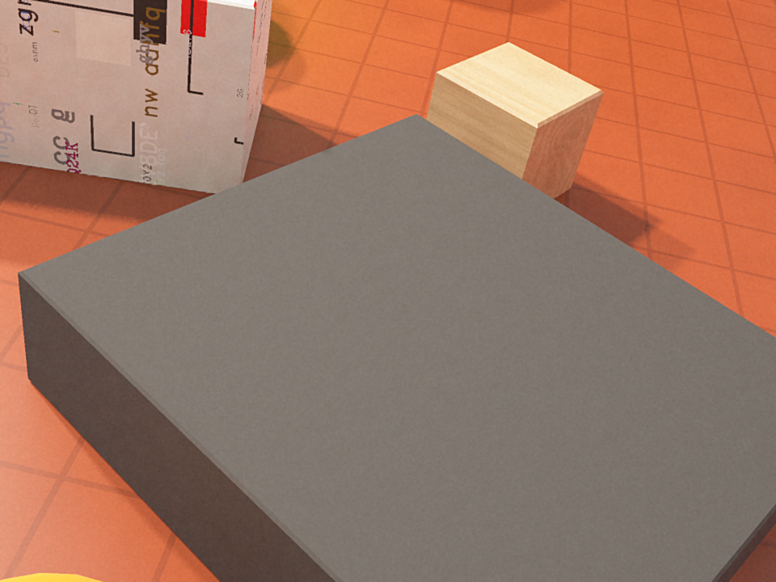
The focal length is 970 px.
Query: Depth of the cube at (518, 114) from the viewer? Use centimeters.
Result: Approximately 34.3 cm.
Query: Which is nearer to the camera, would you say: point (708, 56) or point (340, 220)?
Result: Point (340, 220) is nearer.
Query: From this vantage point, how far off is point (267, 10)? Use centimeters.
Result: Close to 36.6 cm.
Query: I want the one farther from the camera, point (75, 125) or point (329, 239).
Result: Point (75, 125) is further.
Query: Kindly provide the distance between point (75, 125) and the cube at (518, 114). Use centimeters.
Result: Around 15.5 cm.
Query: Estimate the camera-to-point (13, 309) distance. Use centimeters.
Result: I'd estimate 29.3 cm.
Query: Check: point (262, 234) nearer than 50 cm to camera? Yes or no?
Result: yes
